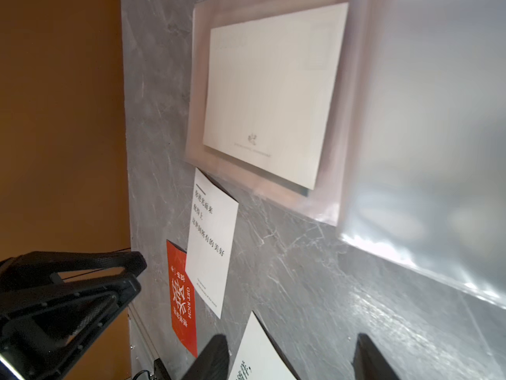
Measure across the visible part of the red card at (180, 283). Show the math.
Actual size ≈ 14.6 cm
Endpoints: (178, 247), (186, 347)
Apparent size = √((186 − 178)² + (347 − 247)²) = 100 px
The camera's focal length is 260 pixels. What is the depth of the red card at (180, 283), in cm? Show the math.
Distance = focal length × actual size / apparent size = 260 × 14.6 / 100 = 38.0 cm
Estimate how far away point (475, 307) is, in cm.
12.4
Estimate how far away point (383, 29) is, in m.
0.117
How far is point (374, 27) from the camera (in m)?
0.120
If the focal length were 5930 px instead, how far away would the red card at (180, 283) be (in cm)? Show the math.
Distance = focal length × actual size / apparent size = 5930 × 14.6 / 100 = 865.8 cm
